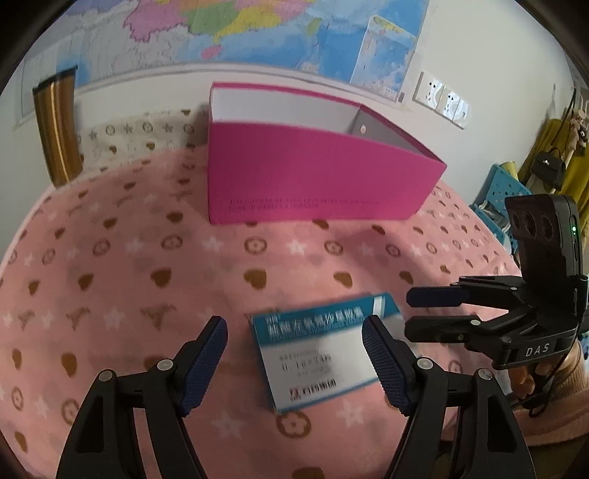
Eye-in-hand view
is the point at x=217, y=94 further away than 55 centimetres from cam
a. No b. Yes
Answer:
a
Relative to the camera, is the point at x=324, y=197 farther off than the point at x=340, y=77?
a. No b. Yes
Answer:
a
I'm wondering how far the point at x=340, y=77 is from the point at x=281, y=101.
a. 14.3 centimetres b. 28.1 centimetres c. 20.1 centimetres
Answer:
a
does the point at x=115, y=301 exceed 6 centimetres in distance from the camera
a. No b. Yes
Answer:
b
